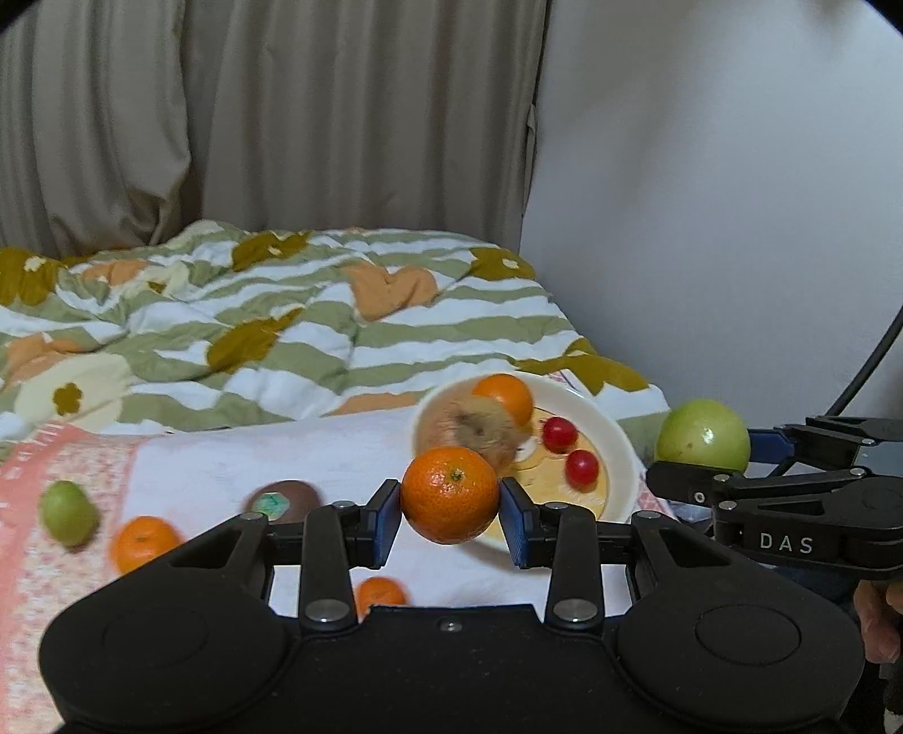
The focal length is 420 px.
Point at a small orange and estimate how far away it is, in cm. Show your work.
Pixel: (450, 488)
Edge pixels: (449, 446), (449, 544)
Apparent size = 544 − 446 = 98 px
Actual size ≈ 3.3 cm
Distance = focal length × actual size ÷ apparent size = 420 × 3.3 ÷ 98 = 14.1 cm
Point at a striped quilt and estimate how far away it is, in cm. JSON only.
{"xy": [224, 324], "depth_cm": 76.3}
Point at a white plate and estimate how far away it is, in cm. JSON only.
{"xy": [556, 398], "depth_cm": 41.1}
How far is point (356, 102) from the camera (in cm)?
103.7
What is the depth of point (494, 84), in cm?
109.7
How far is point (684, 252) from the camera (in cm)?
74.3
